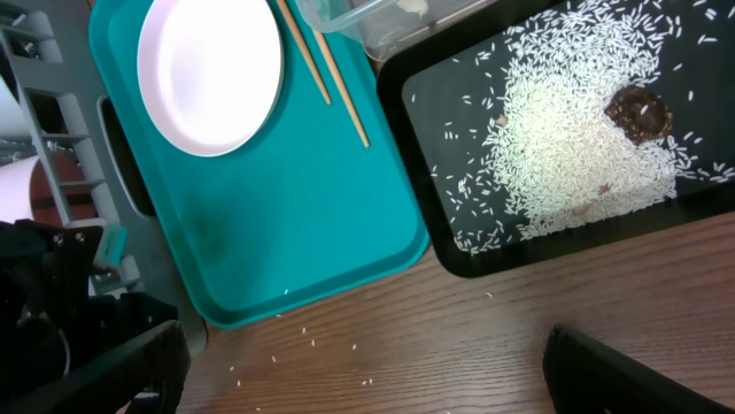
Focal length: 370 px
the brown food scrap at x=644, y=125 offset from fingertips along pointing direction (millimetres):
187
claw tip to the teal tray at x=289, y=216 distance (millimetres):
305
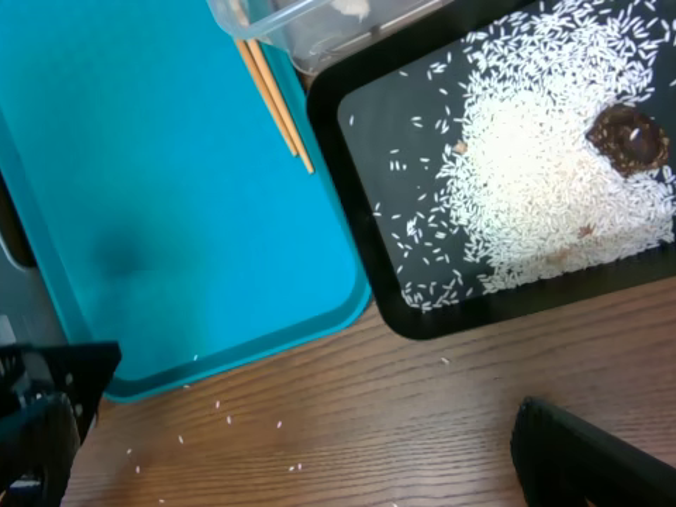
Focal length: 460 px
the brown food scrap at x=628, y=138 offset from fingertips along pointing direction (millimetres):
189
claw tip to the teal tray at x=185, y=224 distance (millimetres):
314
